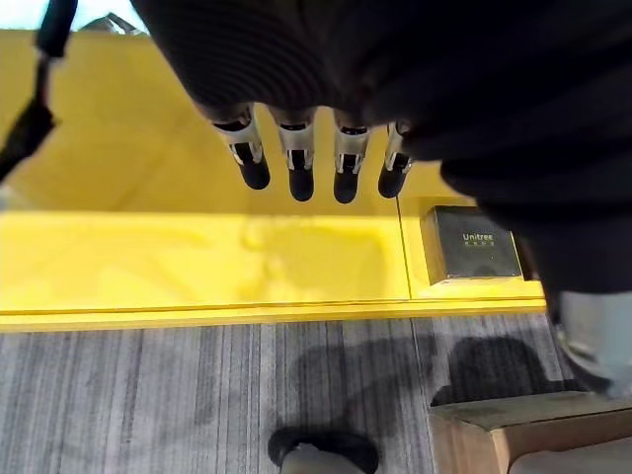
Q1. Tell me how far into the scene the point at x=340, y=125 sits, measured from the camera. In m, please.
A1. 0.11 m

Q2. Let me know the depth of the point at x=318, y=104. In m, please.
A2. 0.08 m

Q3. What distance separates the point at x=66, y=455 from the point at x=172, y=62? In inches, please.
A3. 27 in

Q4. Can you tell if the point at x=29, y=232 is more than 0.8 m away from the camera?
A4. no

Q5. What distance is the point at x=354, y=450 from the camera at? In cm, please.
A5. 53 cm

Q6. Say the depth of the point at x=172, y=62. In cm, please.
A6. 8 cm

